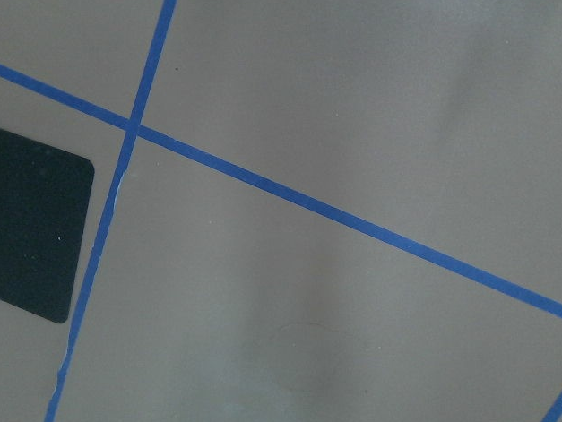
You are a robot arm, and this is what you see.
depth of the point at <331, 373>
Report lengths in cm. around 35.7 cm
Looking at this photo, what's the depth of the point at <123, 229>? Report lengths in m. around 0.363 m
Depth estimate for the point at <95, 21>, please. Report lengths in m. around 0.327 m
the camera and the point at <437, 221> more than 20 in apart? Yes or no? no
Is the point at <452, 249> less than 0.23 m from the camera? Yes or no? no
